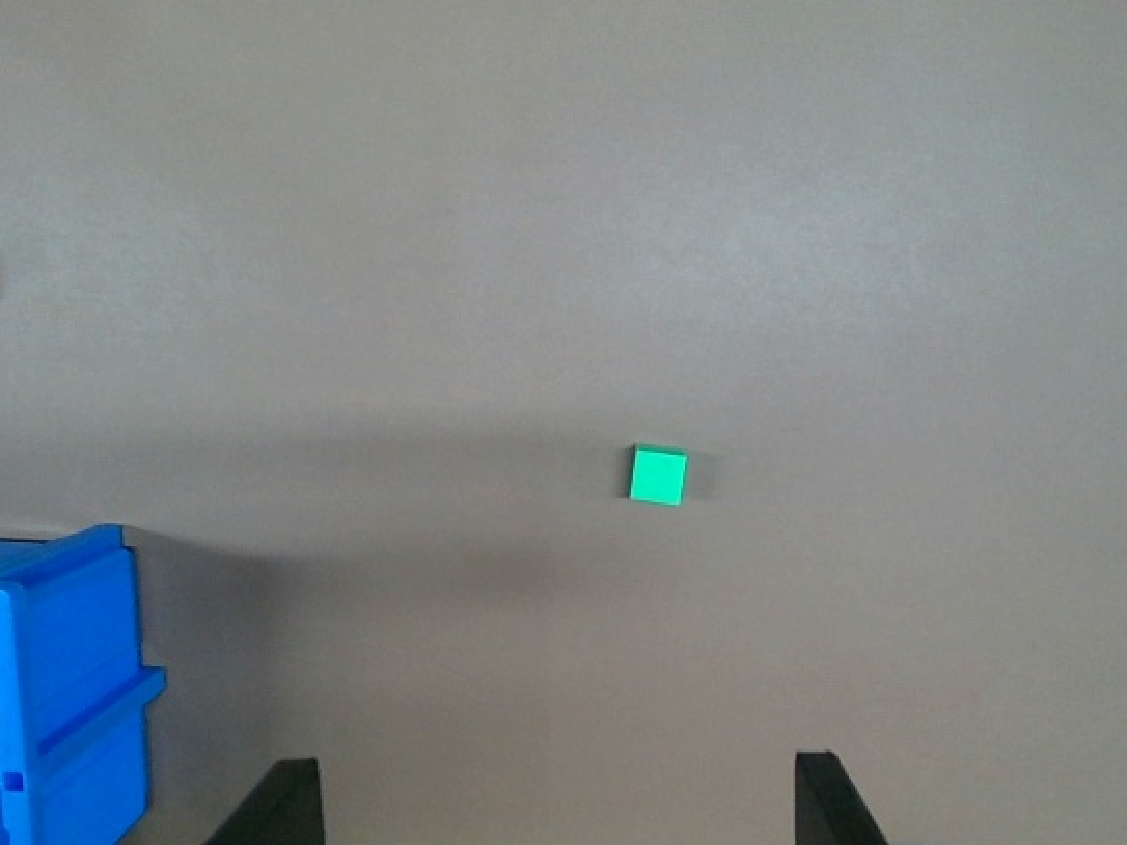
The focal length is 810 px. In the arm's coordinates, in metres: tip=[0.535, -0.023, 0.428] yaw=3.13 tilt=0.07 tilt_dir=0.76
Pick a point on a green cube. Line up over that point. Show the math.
Green cube: at (656, 468)
Going straight down, the gripper lands at: (623, 459)
Gap right in the image ≈ 0.023 m
Gap up in the image ≈ -0.003 m
Image right, in the arm's axes = (cos(yaw), sin(yaw)) = (cos(3.13), sin(3.13)) = (-1.000, 0.012)
Image up, in the arm's axes = (-sin(yaw), cos(yaw)) = (-0.012, -1.000)
Move = gap right * image right + gap up * image up = 0.023 * (-1.000, 0.012) + (-0.003) * (-0.012, -1.000) = (-0.023, 0.003) m
Target = tip + move = (0.535, -0.023) + (-0.023, 0.003) = (0.512, -0.020) m
Distance to move = sqrt((-0.023)^2 + 0.003^2) = 0.023 m
Lined up already (within 0.02 m)? 0.023 >= 0.02, so no
